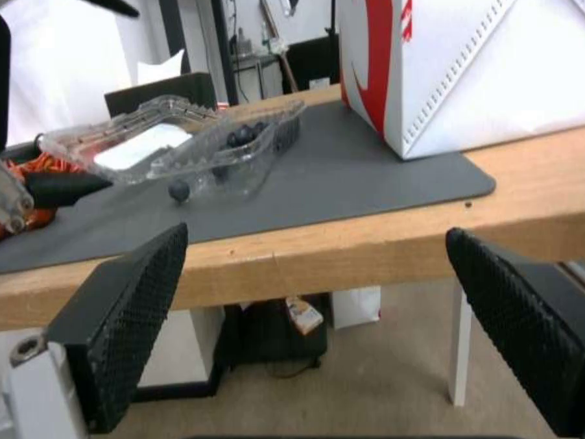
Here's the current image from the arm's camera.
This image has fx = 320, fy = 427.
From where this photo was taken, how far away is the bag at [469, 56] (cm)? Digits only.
22.9

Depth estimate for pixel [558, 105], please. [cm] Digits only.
23.4

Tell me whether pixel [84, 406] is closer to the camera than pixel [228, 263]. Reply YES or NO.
YES

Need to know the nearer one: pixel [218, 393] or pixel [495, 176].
pixel [495, 176]

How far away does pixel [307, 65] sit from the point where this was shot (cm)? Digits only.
267.3

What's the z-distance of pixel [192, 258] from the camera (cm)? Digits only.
19.1

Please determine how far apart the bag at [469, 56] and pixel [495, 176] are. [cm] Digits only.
7.3

